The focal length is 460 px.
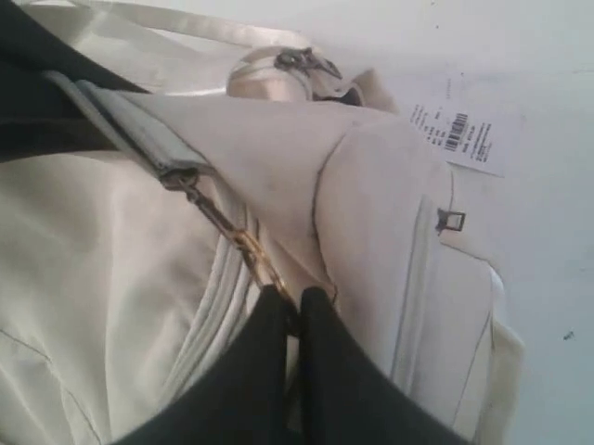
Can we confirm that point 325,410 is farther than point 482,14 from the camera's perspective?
No

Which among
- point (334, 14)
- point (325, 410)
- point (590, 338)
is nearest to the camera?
point (325, 410)

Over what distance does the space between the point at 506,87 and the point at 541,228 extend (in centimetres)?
10.7

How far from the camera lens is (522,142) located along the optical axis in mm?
328

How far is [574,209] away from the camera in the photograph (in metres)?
0.309

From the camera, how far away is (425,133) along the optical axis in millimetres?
350

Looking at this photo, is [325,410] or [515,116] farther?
[515,116]

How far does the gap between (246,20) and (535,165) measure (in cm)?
27.1

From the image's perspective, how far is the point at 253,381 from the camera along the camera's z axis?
0.245 feet

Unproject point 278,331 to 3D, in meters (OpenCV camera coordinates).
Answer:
(-0.003, 0.026, 0.092)

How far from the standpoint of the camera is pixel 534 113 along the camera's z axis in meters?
0.330

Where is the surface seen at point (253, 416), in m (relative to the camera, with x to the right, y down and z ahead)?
(-0.006, 0.030, 0.064)

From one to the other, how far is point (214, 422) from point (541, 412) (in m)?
0.296

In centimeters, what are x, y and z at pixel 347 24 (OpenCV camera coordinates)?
(4.4, -15.1, 39.0)

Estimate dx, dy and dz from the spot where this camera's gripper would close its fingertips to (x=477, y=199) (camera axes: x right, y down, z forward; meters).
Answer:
(0.129, -0.034, 0.206)

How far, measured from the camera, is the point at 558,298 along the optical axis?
299 mm

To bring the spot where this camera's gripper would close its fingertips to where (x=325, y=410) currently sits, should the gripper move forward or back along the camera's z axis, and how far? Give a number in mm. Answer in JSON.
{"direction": "back", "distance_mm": 53}

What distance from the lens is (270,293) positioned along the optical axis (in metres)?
0.112

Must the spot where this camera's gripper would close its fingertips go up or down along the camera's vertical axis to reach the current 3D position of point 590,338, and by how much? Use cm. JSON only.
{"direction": "down", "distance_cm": 5.4}

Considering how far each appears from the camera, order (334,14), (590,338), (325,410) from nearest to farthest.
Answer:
1. (325,410)
2. (590,338)
3. (334,14)

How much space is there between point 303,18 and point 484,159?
199mm

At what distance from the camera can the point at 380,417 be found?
0.216ft

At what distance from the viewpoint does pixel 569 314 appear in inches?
11.64

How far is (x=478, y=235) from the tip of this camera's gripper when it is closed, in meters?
0.237

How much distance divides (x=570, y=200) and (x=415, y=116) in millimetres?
121

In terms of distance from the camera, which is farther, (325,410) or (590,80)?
(590,80)

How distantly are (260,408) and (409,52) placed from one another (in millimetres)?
350
